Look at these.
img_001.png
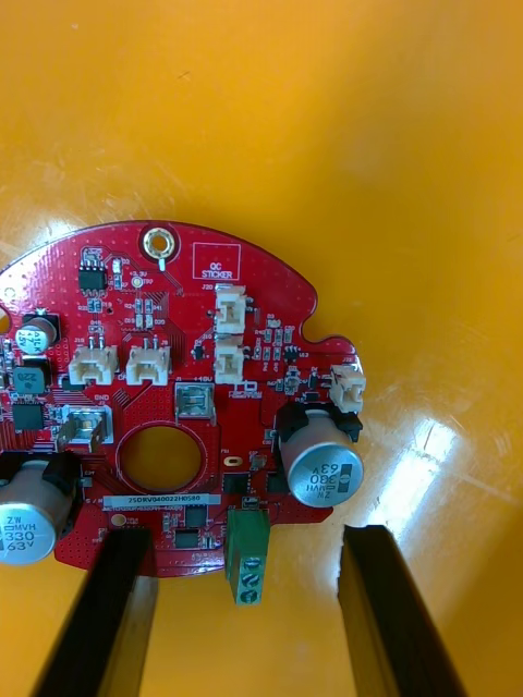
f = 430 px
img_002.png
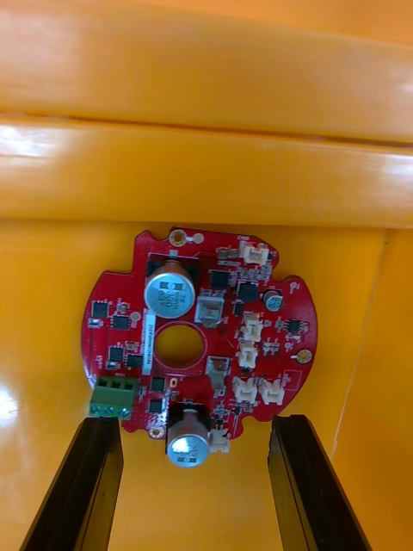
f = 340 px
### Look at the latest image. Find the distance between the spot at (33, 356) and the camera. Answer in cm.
Approximately 12.7 centimeters

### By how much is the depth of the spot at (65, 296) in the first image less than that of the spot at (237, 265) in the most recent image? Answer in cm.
3.6 centimeters

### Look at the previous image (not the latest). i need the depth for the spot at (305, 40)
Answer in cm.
Approximately 9.4 centimeters

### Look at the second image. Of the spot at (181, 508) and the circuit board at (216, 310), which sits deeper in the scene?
The spot at (181, 508)

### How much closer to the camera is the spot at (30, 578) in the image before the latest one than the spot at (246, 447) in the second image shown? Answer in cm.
5.3 centimeters

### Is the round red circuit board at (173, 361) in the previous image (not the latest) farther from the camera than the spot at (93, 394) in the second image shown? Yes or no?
No

